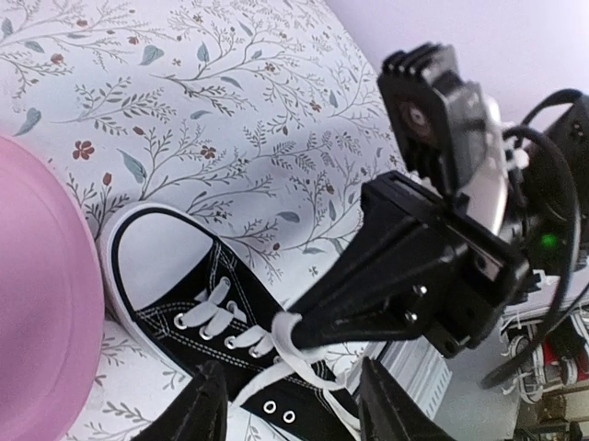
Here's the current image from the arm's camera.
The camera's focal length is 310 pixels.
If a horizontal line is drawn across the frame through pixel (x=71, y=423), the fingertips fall above it.
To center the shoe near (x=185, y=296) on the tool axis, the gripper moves 0.062 m left and 0.027 m down.
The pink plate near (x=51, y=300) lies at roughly 0.143 m from the camera.
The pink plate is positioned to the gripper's left.
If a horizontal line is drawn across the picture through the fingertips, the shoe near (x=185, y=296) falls above it.
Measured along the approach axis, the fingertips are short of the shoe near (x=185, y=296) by 0.070 m.
